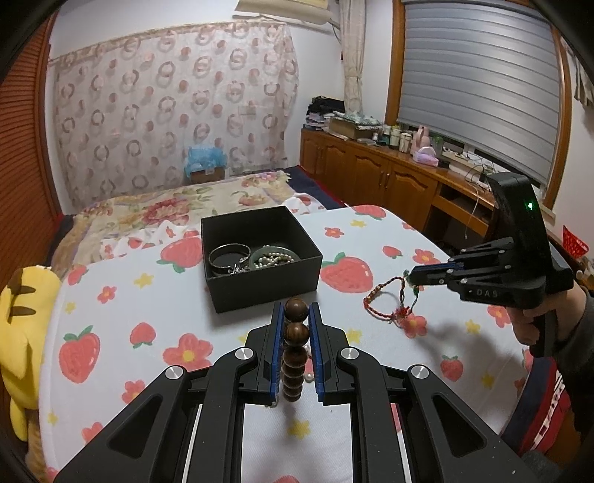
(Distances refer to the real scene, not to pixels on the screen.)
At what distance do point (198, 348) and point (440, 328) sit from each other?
29.0 centimetres

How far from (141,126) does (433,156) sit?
7.321 ft

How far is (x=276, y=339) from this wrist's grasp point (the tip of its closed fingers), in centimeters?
4.1

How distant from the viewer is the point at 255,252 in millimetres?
312

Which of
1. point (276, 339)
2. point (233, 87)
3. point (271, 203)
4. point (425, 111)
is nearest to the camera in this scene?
point (276, 339)

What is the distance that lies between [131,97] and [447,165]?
2.515m

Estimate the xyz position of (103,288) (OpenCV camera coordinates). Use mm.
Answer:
(-289, 54, 246)

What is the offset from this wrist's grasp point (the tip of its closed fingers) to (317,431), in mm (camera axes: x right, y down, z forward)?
(18, 119, 21)

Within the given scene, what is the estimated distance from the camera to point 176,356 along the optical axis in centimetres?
19.5

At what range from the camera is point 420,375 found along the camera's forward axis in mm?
62

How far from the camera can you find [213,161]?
1.808m

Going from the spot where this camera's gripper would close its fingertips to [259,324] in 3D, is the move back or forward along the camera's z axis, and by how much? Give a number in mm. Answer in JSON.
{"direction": "forward", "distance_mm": 111}

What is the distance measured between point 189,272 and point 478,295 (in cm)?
33.9

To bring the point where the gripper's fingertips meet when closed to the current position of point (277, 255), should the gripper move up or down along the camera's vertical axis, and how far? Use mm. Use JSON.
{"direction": "up", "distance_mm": 31}

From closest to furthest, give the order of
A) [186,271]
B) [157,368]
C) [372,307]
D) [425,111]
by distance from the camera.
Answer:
[157,368] → [372,307] → [186,271] → [425,111]

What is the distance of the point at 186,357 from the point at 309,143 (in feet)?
7.412

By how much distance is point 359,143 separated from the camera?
1.544 meters

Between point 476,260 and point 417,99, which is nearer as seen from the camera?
point 476,260

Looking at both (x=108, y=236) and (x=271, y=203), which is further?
(x=271, y=203)

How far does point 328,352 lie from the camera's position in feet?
0.273

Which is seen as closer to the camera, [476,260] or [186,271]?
[476,260]

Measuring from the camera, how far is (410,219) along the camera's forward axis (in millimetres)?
1334

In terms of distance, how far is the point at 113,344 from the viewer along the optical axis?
18.6 cm

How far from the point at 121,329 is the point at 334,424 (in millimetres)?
256

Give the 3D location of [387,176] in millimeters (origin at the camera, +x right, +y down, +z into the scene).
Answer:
(612, -516, 1395)

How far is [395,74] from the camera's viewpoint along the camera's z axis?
1.366 metres

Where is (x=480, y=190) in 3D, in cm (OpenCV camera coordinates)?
(108.8, -37.2, 99.1)
